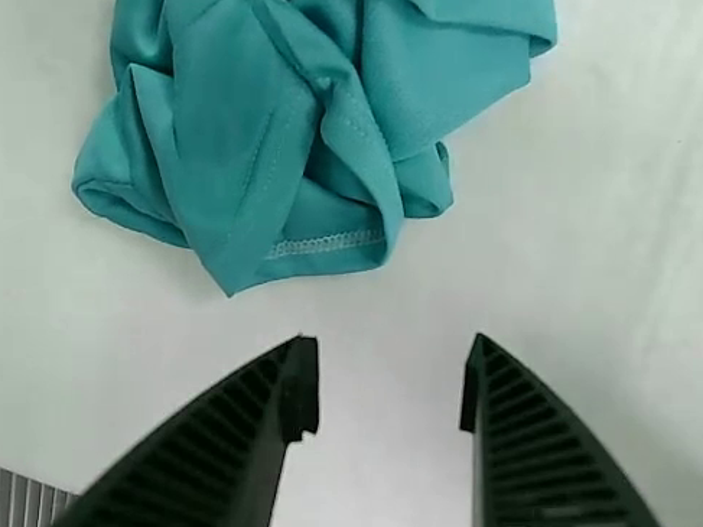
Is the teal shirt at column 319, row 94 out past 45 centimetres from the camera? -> No
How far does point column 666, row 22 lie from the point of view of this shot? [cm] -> 21.1
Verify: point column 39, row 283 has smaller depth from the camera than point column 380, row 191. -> No
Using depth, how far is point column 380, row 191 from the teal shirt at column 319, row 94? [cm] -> 3.6
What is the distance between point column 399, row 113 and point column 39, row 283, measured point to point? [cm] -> 18.2
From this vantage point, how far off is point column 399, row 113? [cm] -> 19.9
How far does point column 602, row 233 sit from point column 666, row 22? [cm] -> 7.0
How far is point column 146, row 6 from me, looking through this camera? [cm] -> 20.8
